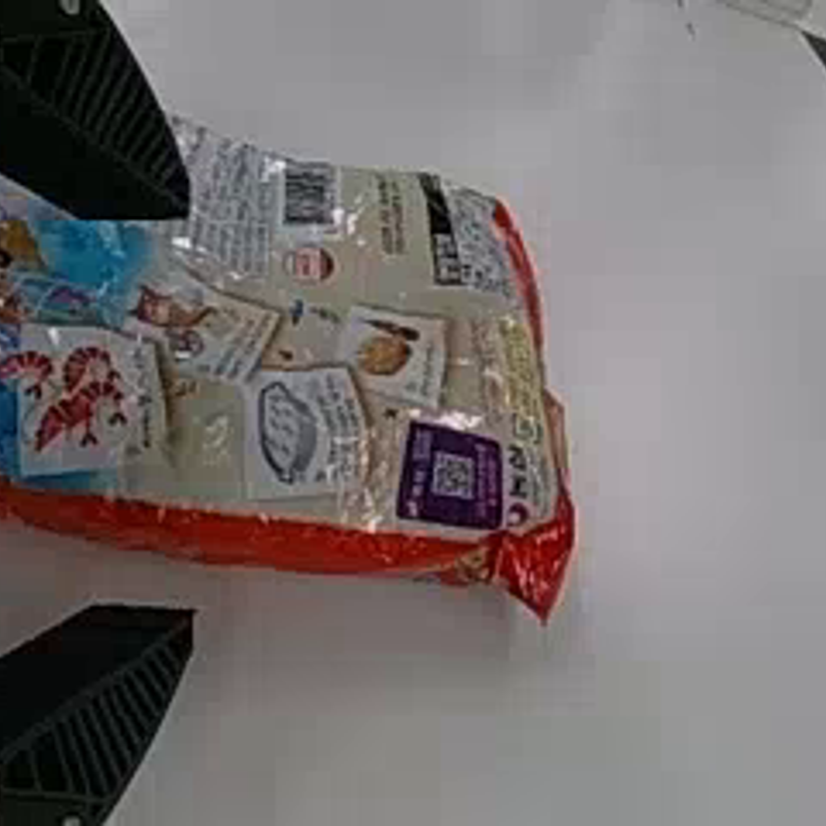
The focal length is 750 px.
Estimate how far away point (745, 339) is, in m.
0.364
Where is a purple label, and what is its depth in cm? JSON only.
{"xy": [452, 493], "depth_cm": 20.0}
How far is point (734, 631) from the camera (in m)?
0.265
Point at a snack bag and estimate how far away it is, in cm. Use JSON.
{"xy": [232, 387], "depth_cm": 18.7}
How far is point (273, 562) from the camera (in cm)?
19.1
